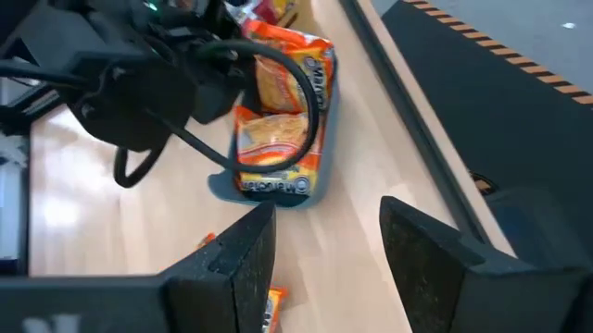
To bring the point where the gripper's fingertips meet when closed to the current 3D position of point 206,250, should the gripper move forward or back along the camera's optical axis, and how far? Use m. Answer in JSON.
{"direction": "back", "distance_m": 0.039}

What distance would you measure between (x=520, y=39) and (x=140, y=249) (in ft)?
4.679

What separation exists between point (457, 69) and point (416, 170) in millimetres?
983

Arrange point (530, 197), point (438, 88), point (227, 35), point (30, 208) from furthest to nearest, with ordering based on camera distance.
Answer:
point (438, 88)
point (530, 197)
point (30, 208)
point (227, 35)

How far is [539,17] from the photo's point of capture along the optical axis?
113.6cm

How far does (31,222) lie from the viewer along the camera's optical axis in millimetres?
599

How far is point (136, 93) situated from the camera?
6.65 inches

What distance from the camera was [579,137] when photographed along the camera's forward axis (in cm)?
97.2

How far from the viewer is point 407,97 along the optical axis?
0.386 metres

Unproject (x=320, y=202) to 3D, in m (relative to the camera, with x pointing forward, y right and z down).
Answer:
(0.404, 0.033, 0.047)

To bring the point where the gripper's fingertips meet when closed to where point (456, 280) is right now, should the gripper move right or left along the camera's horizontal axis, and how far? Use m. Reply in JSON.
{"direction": "right", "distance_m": 0.023}

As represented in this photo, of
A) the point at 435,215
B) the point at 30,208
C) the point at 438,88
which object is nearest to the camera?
the point at 435,215

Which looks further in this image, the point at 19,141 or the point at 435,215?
the point at 19,141

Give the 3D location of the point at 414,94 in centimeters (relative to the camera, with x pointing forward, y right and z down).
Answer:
(38.6, 15.2, -9.2)

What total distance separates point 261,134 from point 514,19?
1297 mm

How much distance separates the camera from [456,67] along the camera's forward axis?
1.152 meters

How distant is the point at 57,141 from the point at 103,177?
179 mm

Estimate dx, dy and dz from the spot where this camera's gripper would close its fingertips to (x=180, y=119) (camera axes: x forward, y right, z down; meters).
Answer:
(0.090, -0.087, -0.049)

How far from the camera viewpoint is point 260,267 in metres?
0.082

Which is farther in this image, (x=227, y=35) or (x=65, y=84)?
(x=227, y=35)

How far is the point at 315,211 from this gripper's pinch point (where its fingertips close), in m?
0.297

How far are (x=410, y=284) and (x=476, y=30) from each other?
1436 mm

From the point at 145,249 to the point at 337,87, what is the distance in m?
0.392

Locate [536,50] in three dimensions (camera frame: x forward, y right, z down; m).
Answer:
(1.109, 0.896, -0.432)

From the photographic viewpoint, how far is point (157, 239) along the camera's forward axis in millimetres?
480

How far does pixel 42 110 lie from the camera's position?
0.667m

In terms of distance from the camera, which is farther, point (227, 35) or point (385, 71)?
point (385, 71)
